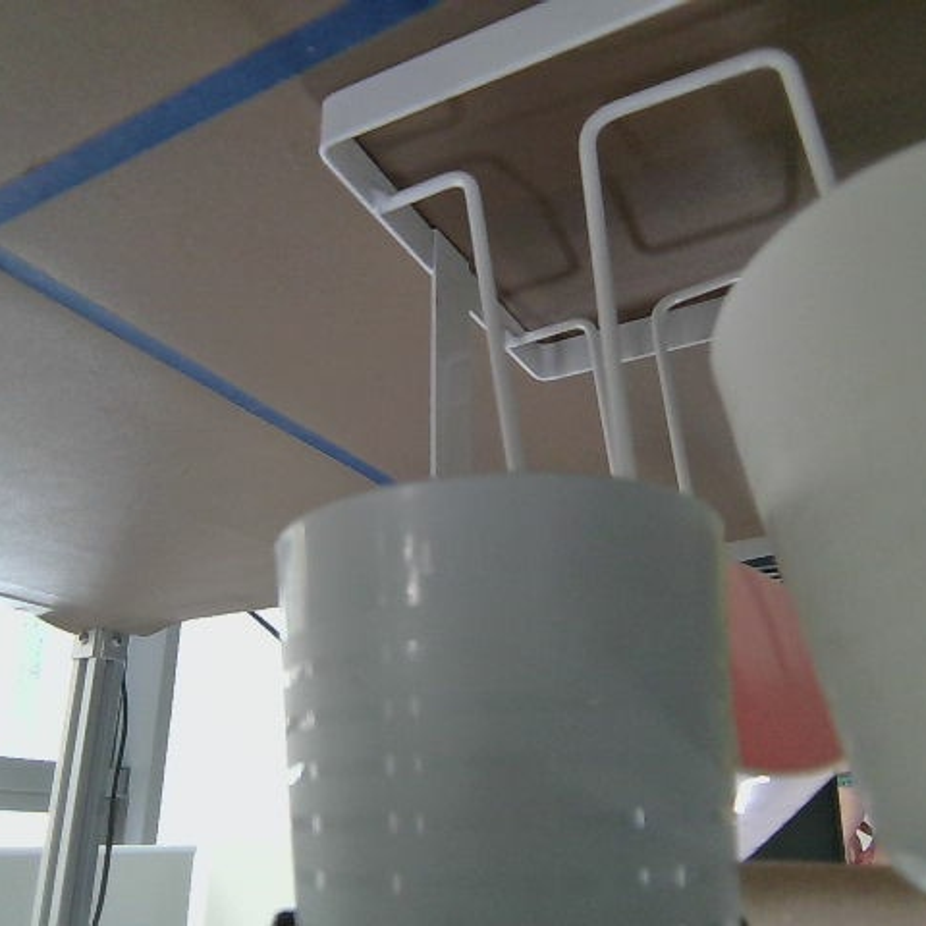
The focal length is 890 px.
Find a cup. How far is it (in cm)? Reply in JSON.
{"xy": [512, 741], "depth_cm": 9.1}
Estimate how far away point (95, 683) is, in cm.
71.6
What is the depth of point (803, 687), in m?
0.236
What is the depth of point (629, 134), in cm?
21.8
